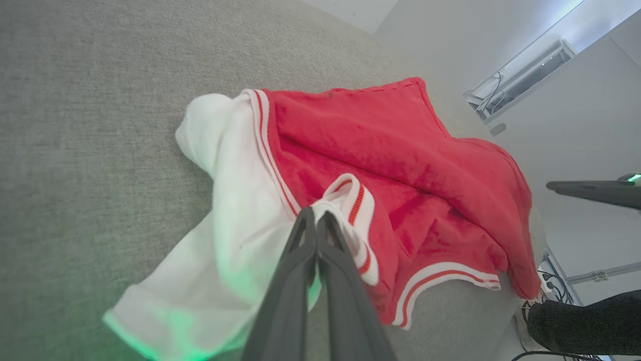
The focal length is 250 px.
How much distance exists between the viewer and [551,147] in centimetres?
106.4

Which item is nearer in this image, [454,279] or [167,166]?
[167,166]

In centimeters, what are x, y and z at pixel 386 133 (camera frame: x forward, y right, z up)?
(18.4, 5.1, 2.9)

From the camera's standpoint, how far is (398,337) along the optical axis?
149 millimetres

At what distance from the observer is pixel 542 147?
1088 mm

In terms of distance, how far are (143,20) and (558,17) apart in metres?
1.386

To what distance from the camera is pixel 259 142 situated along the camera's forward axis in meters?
0.117

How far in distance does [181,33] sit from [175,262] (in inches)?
5.85

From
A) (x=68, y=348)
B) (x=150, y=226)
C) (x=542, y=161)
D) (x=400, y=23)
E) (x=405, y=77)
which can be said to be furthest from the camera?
(x=542, y=161)

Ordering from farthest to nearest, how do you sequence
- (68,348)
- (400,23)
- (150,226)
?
(400,23) → (150,226) → (68,348)

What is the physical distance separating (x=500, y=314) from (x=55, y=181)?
0.333m

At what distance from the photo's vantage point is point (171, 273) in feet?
0.309

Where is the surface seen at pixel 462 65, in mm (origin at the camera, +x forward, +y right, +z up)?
(989, 591, 435)

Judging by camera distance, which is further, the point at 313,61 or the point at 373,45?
the point at 373,45

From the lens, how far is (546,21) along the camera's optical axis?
895 millimetres

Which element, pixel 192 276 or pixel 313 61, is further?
pixel 313 61

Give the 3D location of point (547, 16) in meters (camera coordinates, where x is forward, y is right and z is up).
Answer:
(0.874, 0.870, 0.586)

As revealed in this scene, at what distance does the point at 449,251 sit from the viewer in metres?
0.207

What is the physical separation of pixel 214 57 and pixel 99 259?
0.444 ft

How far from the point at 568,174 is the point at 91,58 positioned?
153.2 cm

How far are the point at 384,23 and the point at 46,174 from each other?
0.789 metres

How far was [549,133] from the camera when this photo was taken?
1.056m

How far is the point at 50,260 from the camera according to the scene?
8.0cm
